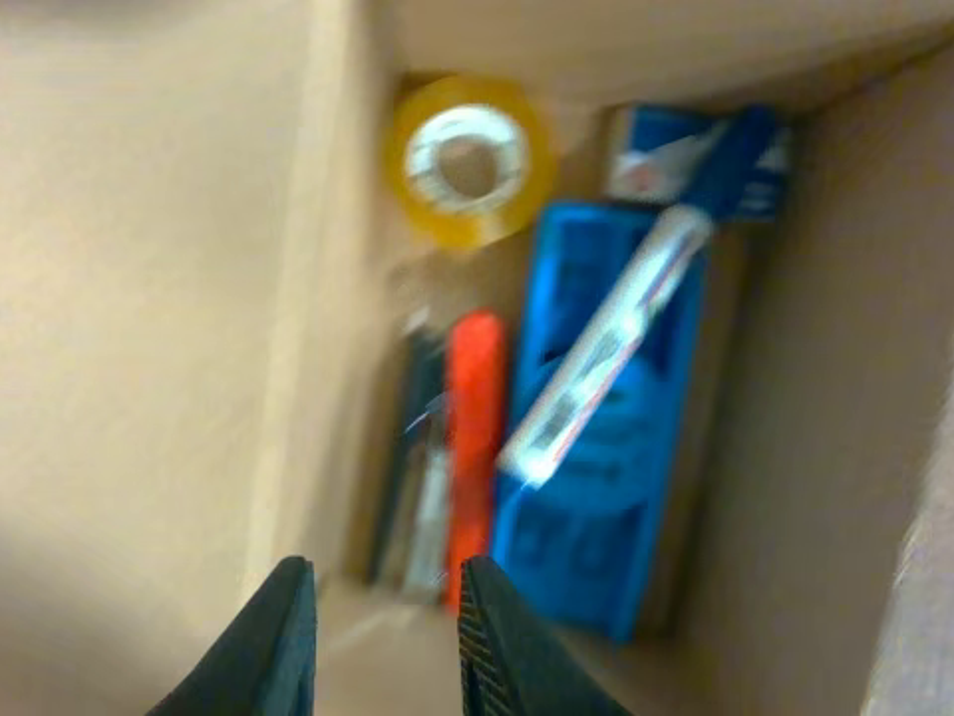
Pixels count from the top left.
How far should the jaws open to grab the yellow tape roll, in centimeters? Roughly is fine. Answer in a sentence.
The yellow tape roll is roughly 5 cm across.
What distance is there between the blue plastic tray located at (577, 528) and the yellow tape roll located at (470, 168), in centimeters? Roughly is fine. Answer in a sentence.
Measured point to point, the blue plastic tray located at (577, 528) and the yellow tape roll located at (470, 168) are 13 cm apart.
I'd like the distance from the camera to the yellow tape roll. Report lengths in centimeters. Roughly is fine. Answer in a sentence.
The camera depth at the yellow tape roll is 22 cm.
